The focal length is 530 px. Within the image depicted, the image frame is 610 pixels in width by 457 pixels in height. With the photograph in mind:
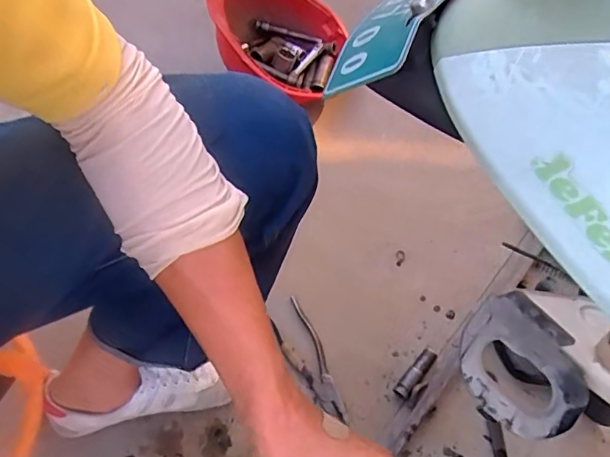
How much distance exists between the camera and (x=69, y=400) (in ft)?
2.07

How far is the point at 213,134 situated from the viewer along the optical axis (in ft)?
1.40

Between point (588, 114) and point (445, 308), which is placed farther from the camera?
point (445, 308)

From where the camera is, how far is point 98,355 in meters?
0.62

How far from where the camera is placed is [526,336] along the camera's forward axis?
0.41 meters

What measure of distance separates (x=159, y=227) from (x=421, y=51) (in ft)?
0.67

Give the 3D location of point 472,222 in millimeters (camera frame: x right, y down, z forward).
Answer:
(259, -9, 821)

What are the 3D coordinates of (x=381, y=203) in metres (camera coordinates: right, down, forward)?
(0.120, -0.038, 0.829)

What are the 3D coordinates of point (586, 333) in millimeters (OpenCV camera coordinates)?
(198, 74, 375)

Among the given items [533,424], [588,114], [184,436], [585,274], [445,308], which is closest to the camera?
[588,114]

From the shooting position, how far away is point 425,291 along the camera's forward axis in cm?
78.8

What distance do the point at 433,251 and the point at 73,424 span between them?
0.54 m

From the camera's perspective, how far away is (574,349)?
41.3 centimetres

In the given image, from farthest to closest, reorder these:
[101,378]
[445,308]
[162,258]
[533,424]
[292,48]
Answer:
1. [292,48]
2. [445,308]
3. [101,378]
4. [533,424]
5. [162,258]

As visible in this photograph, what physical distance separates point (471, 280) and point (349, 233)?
0.20 meters

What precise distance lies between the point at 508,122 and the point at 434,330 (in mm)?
524

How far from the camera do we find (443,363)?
0.74 meters

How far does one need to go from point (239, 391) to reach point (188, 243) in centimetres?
10.5

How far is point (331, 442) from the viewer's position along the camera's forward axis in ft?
1.16

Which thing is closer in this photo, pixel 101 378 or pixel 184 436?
pixel 101 378

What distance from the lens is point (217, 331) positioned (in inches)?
14.09

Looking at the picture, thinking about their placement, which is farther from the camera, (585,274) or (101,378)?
(101,378)

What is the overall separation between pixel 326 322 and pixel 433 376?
0.17 m
